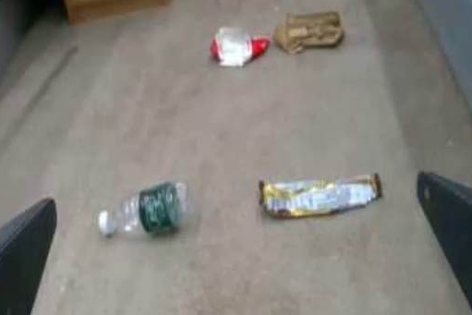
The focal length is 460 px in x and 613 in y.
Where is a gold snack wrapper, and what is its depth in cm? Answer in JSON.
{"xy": [308, 197], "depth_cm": 77.8}
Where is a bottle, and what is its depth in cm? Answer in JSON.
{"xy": [154, 211], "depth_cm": 77.2}
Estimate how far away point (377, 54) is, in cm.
108.5
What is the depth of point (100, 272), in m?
0.776
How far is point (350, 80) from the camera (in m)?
1.032
